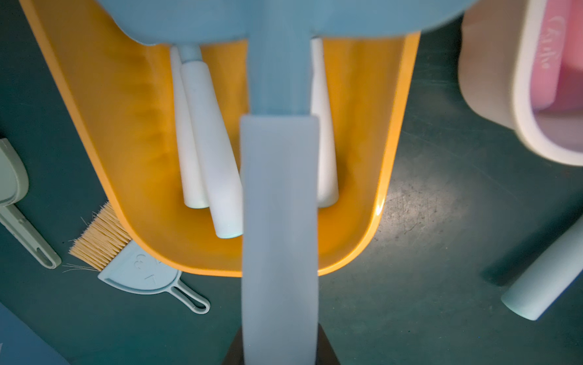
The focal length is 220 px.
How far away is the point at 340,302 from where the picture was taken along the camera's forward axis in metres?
0.258

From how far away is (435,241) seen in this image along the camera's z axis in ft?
0.700

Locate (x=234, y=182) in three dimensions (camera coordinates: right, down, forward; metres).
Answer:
(-0.040, 0.000, 0.150)

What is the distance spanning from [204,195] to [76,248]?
207 mm

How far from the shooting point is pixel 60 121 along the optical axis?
0.180 m

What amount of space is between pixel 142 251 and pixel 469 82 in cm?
31.1

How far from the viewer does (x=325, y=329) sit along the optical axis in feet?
0.926

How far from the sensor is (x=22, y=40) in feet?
0.513

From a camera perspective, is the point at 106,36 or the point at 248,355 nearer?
the point at 248,355

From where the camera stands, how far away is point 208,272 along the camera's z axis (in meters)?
0.157

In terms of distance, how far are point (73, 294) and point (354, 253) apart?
397 millimetres

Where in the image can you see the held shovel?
[279, 193]

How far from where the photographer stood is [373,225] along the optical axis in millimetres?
130

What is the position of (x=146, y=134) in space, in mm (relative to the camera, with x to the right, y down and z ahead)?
(-102, -31, 150)

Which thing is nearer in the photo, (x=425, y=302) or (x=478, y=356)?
(x=425, y=302)

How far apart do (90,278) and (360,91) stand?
375 millimetres

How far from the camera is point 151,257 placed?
23.6cm

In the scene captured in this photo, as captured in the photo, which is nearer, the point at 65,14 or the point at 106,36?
the point at 65,14
